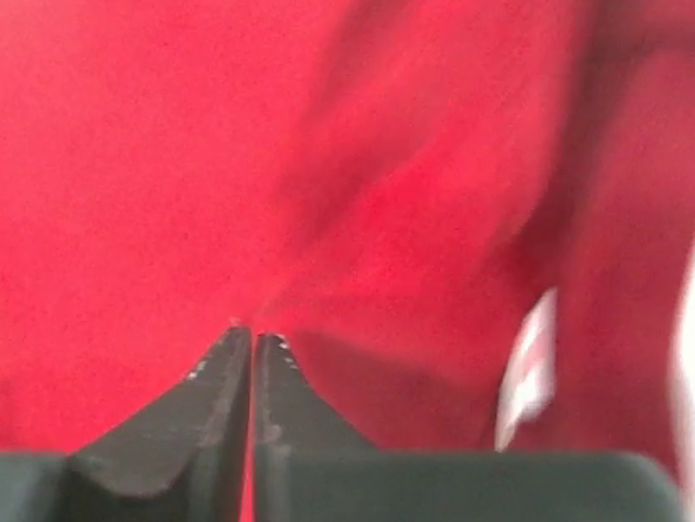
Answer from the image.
> What depth would a depth sensor at the camera report for the point at (14, 291), in mm?
approximately 211 millimeters
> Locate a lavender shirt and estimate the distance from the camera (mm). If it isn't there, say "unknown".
unknown
> Find the cloth and give the pixel. If it isn't there, say "unknown".
(161, 151)
